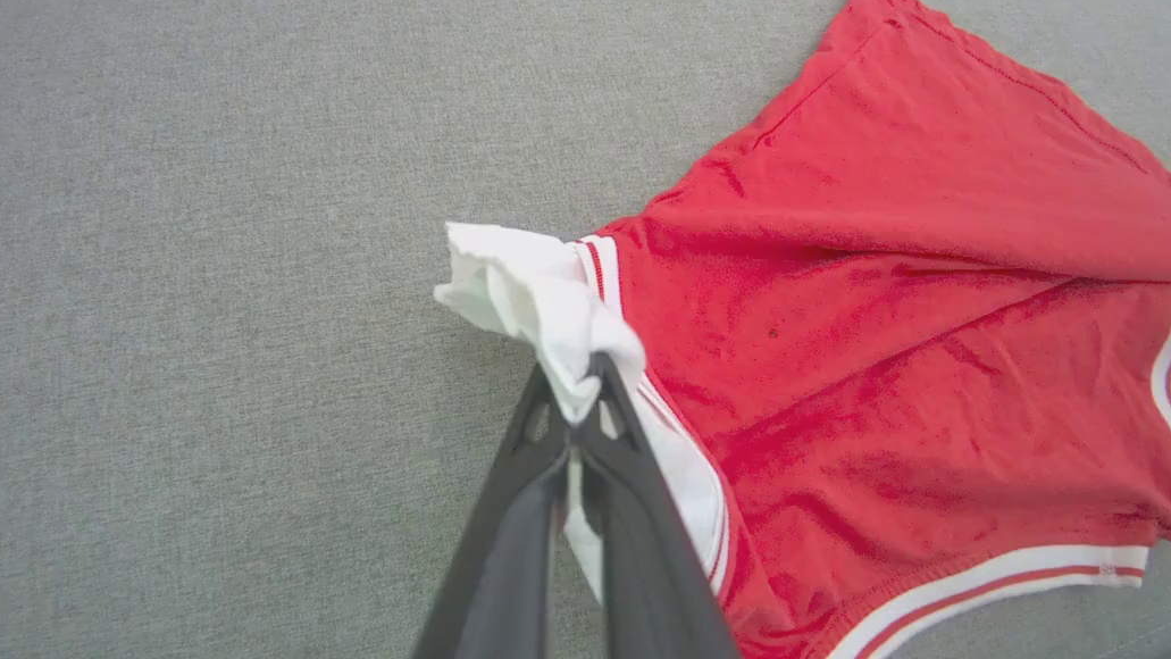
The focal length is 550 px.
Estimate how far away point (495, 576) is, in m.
0.063
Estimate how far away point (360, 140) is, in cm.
24.3
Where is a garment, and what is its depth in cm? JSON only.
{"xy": [950, 308], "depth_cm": 22.8}
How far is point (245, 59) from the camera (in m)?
0.257
